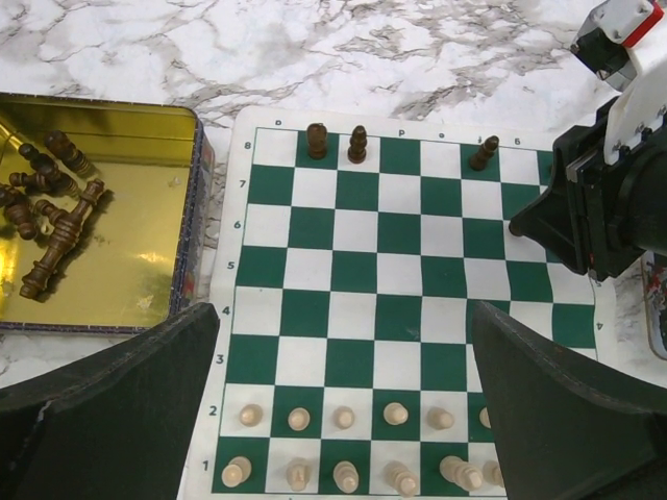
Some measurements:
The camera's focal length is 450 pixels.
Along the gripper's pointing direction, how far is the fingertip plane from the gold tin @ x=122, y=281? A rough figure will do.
129 mm
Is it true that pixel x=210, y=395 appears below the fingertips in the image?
yes
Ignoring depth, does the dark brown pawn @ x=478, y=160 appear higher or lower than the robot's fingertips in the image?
higher
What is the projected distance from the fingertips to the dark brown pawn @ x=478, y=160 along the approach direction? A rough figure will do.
239 mm
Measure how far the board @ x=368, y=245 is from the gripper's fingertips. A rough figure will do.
231 mm
